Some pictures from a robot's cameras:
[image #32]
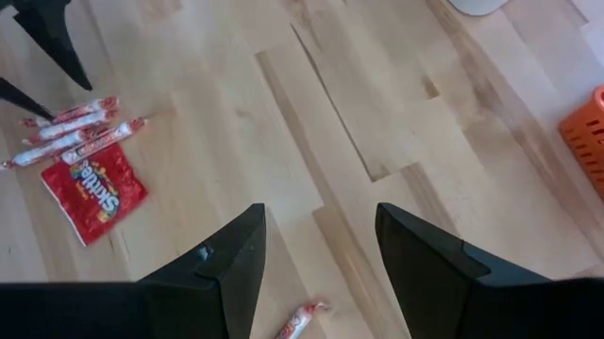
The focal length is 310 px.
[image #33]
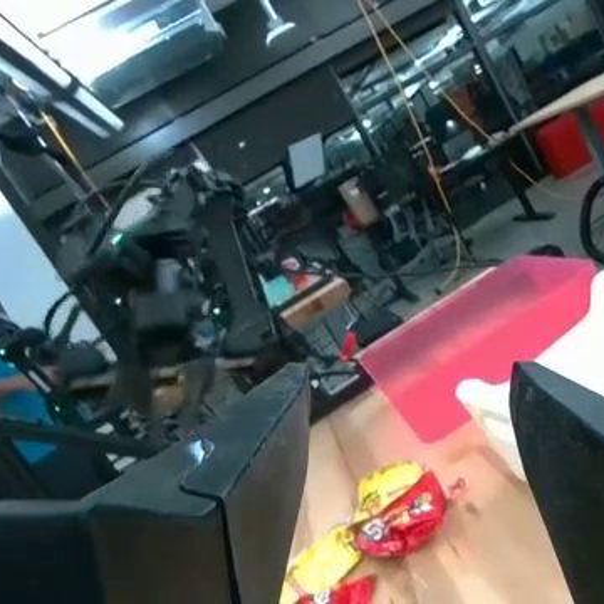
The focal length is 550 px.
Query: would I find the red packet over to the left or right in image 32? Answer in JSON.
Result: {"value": "left"}
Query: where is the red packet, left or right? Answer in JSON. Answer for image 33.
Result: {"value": "right"}
